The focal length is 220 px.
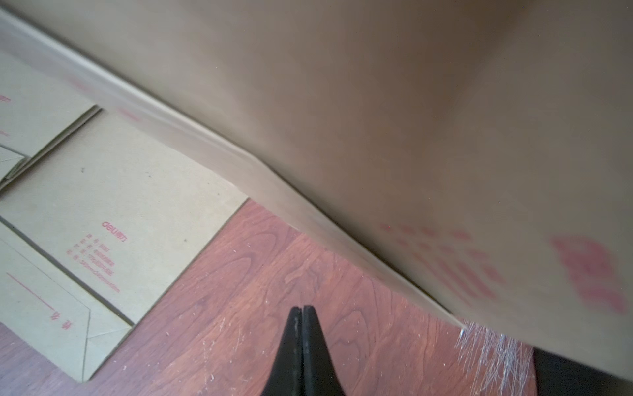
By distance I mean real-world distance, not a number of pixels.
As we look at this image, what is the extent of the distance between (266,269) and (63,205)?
0.19m

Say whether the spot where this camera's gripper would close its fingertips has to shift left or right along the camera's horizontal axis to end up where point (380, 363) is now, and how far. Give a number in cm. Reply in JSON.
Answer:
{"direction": "right", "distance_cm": 8.1}

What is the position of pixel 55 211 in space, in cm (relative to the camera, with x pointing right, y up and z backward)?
(-21.5, -1.4, -19.1)

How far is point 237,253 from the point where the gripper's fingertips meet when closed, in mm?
153

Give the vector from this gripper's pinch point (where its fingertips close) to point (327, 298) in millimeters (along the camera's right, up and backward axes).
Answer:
(24, -57, -151)

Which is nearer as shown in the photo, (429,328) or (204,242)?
(204,242)

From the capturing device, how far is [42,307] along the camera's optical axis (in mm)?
166

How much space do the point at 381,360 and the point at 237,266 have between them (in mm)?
184

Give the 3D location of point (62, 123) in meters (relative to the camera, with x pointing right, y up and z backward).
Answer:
(-0.233, 0.063, -0.213)

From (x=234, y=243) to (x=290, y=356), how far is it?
0.18 meters

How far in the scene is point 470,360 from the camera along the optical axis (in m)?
0.28

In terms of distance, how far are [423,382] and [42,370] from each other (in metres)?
0.34

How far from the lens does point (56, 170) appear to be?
0.665 feet

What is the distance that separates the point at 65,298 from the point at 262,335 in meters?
0.16

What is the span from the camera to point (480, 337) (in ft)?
1.00

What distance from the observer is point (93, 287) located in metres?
0.18

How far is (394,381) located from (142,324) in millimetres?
252

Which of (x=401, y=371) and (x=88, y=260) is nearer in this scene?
(x=88, y=260)

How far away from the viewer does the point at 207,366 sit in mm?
187

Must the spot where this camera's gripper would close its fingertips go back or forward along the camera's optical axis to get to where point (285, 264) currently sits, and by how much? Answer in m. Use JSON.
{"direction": "forward", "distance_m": 0.148}

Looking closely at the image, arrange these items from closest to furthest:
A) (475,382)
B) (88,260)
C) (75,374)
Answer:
(75,374) < (88,260) < (475,382)

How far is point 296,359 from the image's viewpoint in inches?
2.65

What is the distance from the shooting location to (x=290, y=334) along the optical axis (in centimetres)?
7.7

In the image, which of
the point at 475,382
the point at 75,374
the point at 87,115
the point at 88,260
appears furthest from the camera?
the point at 475,382

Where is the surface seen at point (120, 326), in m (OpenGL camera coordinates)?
(-0.147, -0.098, -0.176)

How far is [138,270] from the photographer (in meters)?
0.20
